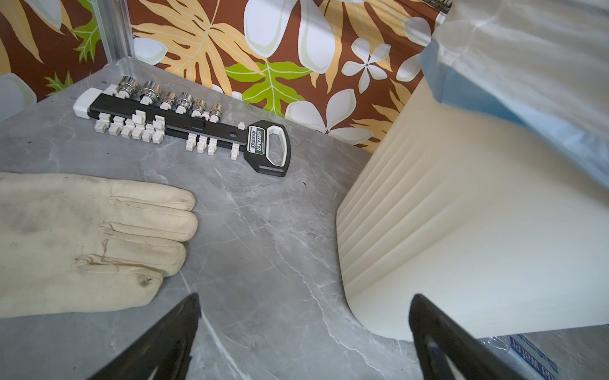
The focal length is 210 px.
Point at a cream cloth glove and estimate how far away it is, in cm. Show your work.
Location: (92, 243)
Edge pixels: (98, 177), (98, 312)
Apparent size = 312 - 177 = 135 px
Actual size ~ 13.7 cm
Distance = focal length * actual size / apparent size = 210 * 13.7 / 135 = 21.3 cm
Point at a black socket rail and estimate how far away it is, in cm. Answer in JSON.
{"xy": [184, 121], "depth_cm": 35.2}
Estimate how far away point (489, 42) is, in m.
0.130
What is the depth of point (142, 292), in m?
0.197
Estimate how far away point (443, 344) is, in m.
0.070
